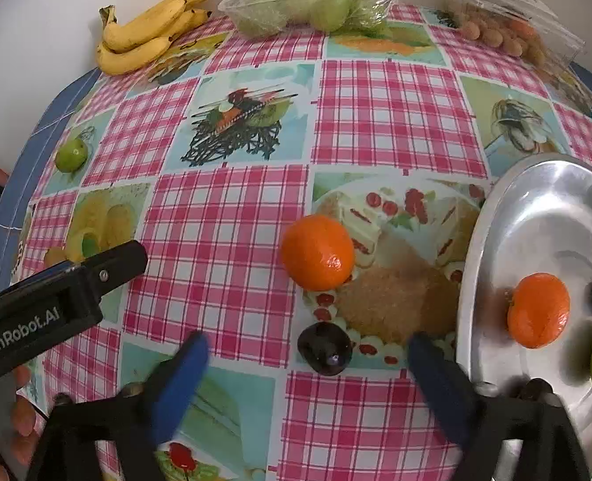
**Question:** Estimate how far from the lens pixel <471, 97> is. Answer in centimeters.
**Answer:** 17.2 centimetres

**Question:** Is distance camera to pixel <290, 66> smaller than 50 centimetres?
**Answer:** yes

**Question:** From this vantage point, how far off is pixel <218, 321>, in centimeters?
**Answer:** 14.8 centimetres

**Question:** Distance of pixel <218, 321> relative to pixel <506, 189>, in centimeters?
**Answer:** 17.8 centimetres

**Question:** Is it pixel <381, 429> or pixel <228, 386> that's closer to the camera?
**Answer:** pixel <381, 429>

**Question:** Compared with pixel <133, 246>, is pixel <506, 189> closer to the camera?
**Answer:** yes

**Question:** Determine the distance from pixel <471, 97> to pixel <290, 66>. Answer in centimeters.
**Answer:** 16.3 centimetres

